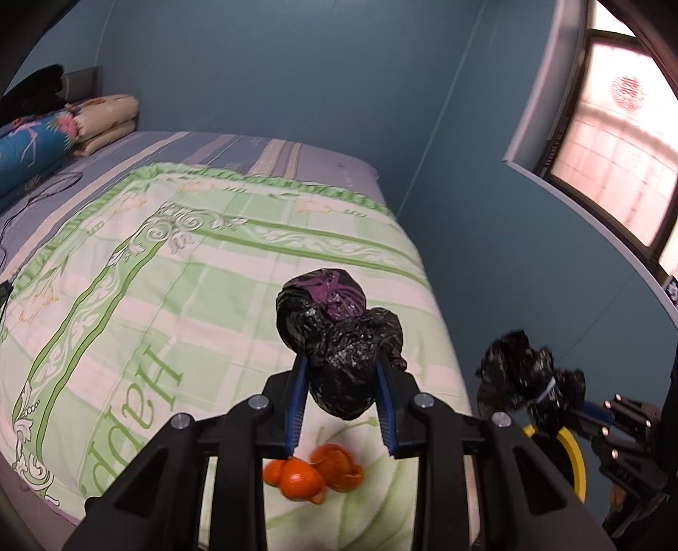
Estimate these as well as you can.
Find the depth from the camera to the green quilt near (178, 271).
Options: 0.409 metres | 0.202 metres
0.409 metres

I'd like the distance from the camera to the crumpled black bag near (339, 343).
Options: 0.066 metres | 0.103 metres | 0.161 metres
0.103 metres

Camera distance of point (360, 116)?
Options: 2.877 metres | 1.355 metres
1.355 metres

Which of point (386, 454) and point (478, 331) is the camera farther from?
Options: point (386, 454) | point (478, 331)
point (478, 331)

